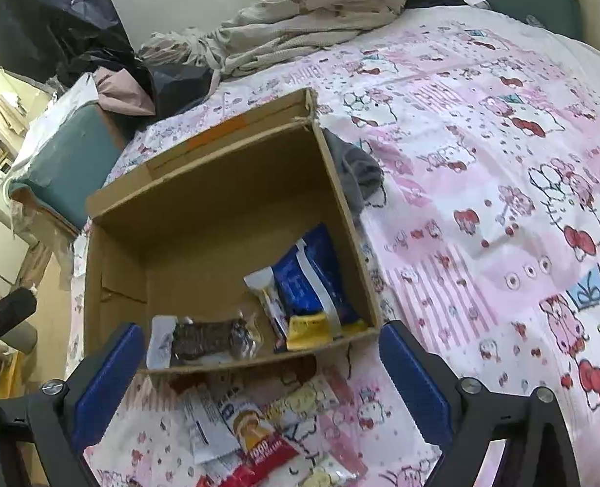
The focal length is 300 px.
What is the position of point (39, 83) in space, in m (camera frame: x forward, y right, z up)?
(0.798, -1.120, 0.724)

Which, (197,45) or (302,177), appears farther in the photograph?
(197,45)

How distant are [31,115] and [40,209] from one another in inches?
108.00

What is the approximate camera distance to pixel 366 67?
0.57 metres

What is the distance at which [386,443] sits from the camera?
0.646 ft

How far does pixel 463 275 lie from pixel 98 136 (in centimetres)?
92.9

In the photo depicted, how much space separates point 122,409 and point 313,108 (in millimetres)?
404

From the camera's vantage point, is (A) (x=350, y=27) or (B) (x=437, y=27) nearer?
(B) (x=437, y=27)

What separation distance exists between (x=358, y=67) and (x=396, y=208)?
0.43 meters

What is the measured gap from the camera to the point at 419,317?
0.816 ft

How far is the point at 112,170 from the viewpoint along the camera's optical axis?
2.367ft

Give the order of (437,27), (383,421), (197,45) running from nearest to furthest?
1. (383,421)
2. (437,27)
3. (197,45)

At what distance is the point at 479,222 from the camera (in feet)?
0.90

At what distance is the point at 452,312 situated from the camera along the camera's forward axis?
9.47 inches

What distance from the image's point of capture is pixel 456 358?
0.21 m

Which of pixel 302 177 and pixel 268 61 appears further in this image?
pixel 268 61

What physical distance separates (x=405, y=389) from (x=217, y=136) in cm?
42.8

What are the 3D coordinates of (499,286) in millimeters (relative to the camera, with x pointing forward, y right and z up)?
(230, 185, -39)

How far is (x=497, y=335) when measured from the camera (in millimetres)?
205

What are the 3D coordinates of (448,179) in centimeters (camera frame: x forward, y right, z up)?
(31.9, 17.8, 7.3)

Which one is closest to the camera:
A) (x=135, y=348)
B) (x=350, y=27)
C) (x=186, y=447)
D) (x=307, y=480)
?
(x=135, y=348)

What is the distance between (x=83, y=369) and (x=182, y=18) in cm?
172.7

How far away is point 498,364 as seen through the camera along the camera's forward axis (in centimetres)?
19.2
